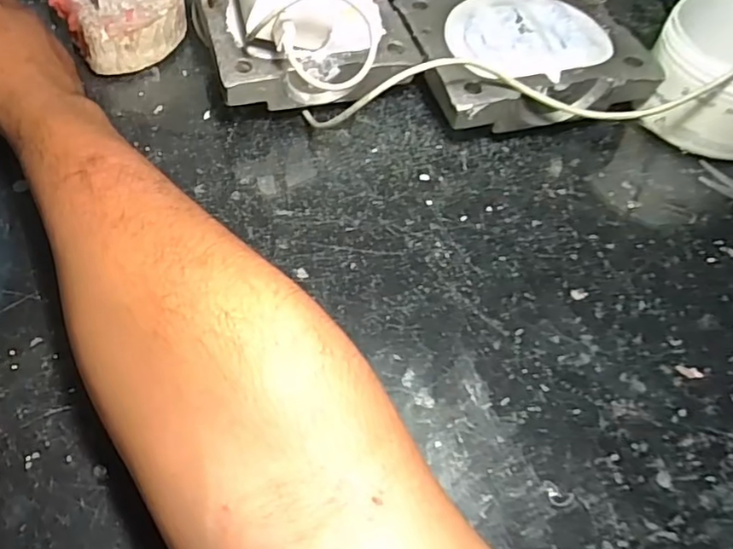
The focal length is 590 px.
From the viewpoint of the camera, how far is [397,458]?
0.202m

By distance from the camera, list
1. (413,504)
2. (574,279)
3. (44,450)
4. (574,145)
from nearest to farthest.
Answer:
(413,504) → (44,450) → (574,279) → (574,145)

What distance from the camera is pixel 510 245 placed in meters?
0.345

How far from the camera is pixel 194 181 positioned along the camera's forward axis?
0.345 metres

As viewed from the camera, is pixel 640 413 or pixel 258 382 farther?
pixel 640 413

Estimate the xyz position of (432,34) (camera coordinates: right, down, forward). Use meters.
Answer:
(0.040, -0.154, 0.379)

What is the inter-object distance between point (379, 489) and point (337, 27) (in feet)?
0.924

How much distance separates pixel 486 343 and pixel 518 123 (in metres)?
0.145

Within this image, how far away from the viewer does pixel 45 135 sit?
27.0cm

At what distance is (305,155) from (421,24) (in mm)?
116

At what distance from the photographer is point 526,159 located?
1.267ft

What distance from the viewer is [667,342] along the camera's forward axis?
323 mm

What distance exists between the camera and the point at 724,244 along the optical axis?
35.9cm

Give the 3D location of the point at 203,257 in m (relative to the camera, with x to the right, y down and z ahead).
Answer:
(-0.064, -0.007, 0.224)

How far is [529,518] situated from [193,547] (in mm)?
143

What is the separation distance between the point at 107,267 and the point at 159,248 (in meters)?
0.024

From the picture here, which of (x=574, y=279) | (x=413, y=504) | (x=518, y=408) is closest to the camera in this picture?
(x=413, y=504)

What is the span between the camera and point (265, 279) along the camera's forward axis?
0.221m

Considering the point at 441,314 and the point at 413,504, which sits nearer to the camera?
the point at 413,504

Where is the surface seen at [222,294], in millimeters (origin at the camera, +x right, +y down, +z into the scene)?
(-53, 7, 212)

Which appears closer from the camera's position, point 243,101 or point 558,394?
point 558,394

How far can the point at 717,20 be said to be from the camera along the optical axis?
1.374ft

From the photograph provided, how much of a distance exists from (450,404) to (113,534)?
0.519 ft
